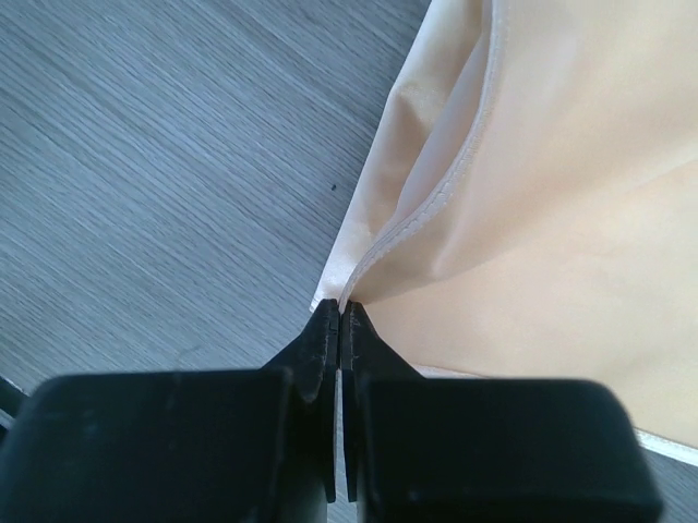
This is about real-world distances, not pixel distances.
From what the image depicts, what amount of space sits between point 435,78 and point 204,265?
0.137 metres

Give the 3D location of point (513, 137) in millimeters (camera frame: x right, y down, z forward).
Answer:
(68, -52, 178)

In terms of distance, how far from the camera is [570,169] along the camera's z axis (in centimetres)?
17.8

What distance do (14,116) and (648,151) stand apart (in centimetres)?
28.8

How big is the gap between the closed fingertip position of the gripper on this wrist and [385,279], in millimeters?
45

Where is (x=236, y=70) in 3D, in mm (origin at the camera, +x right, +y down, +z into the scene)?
(-51, -85, 190)

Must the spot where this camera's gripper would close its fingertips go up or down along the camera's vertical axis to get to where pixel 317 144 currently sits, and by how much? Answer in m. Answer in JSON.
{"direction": "up", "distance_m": 0.071}

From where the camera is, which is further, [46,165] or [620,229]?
[46,165]

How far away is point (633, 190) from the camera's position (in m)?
0.179

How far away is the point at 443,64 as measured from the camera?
0.587 ft

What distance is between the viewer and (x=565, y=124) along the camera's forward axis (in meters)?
0.175

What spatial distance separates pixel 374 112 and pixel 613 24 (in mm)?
99

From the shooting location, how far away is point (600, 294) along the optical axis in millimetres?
190

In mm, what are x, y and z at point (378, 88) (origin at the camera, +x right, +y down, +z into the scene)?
(12, -75, 185)

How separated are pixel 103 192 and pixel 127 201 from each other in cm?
1.3

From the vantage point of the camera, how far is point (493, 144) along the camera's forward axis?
0.179 metres

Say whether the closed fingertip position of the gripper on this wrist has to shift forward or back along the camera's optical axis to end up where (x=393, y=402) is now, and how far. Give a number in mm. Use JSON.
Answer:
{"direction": "back", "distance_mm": 115}

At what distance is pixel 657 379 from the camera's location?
19.4 centimetres

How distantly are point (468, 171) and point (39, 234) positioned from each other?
213 millimetres

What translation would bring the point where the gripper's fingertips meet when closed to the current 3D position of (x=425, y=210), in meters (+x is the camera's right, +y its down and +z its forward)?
(0.035, -0.039, 0.034)

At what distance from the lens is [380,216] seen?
0.194m

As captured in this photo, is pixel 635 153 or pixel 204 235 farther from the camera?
pixel 204 235

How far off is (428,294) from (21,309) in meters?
0.213

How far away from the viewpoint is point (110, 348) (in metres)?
0.224
